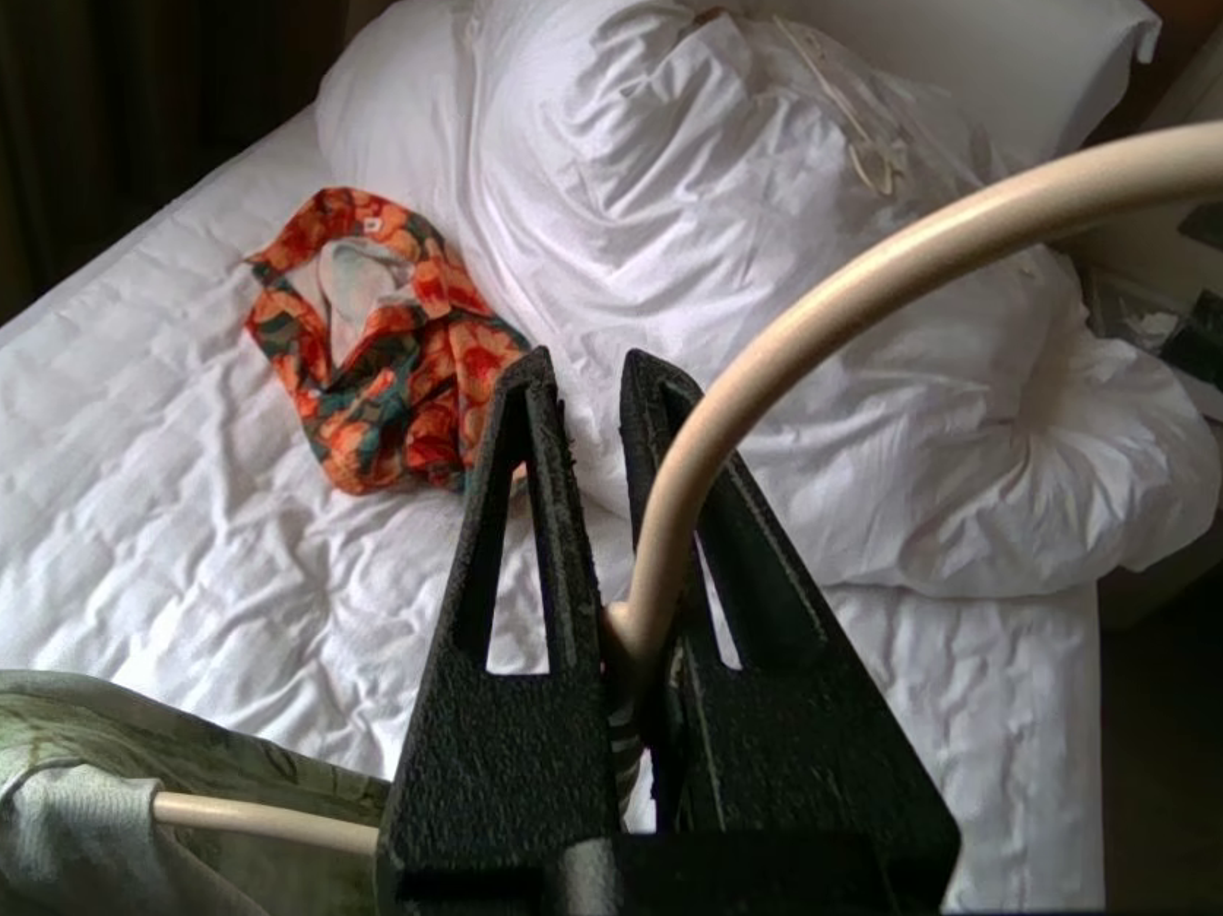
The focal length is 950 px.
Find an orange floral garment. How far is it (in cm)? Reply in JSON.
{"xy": [380, 355], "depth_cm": 91.1}
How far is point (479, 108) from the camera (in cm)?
104.1
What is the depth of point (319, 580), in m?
0.85
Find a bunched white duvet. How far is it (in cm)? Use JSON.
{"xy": [886, 424], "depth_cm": 87.4}
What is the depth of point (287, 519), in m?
0.88
